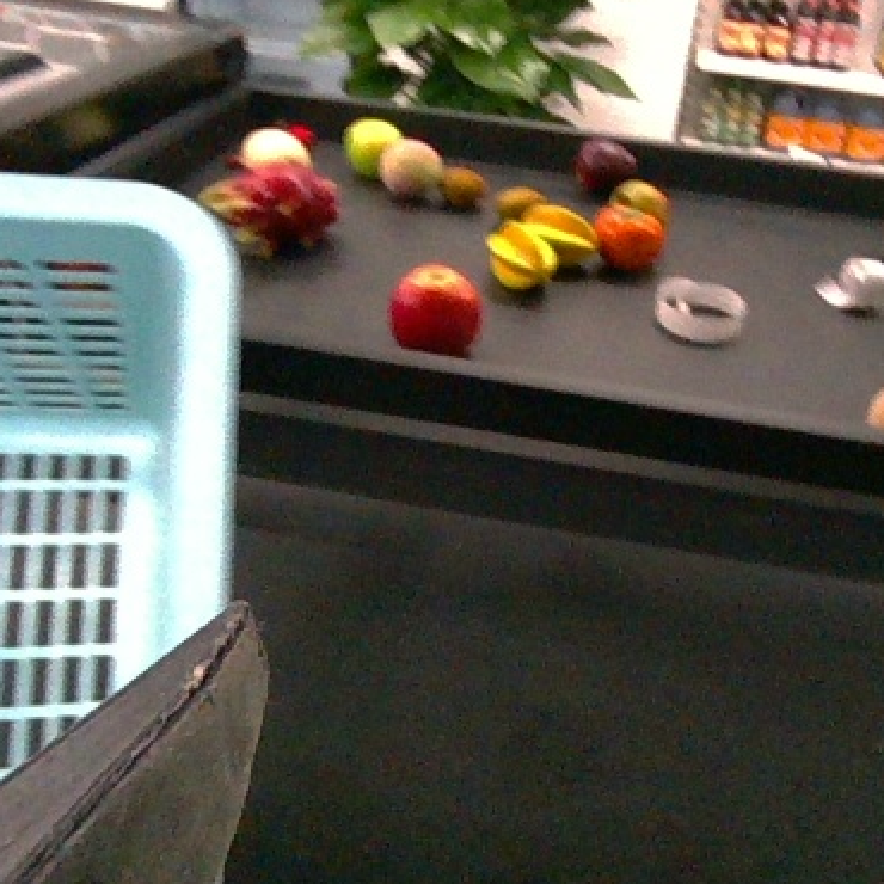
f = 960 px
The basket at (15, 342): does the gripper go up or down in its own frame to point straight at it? down
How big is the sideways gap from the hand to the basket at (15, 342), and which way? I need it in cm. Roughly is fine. 25 cm to the left
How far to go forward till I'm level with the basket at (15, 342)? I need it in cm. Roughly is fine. 30 cm
